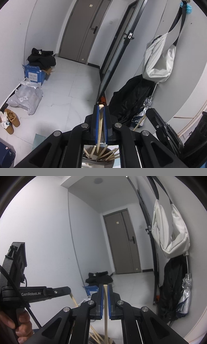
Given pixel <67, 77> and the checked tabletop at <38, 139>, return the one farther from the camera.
pixel <67, 77>

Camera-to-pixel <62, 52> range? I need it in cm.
217

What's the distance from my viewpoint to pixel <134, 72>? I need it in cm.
80

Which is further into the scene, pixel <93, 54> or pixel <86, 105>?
pixel <93, 54>

